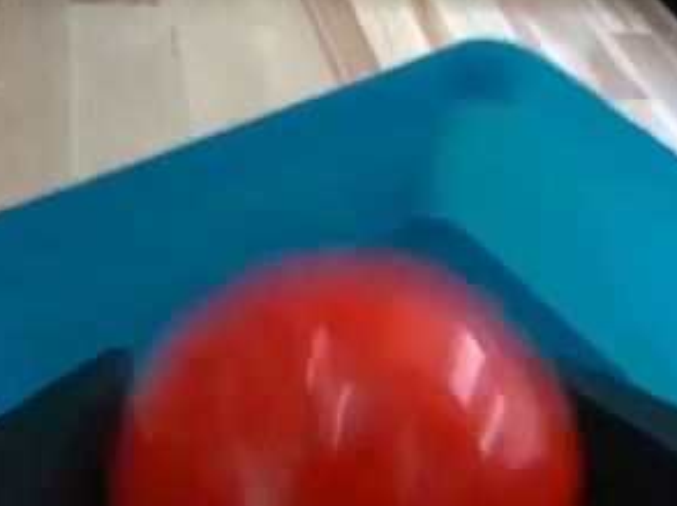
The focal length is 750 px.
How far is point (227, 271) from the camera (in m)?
0.218
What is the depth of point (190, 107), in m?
0.292
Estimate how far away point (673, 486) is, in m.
0.075
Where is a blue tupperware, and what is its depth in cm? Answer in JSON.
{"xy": [463, 162], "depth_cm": 25.1}
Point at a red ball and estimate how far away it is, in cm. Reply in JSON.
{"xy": [345, 497], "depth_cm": 7.1}
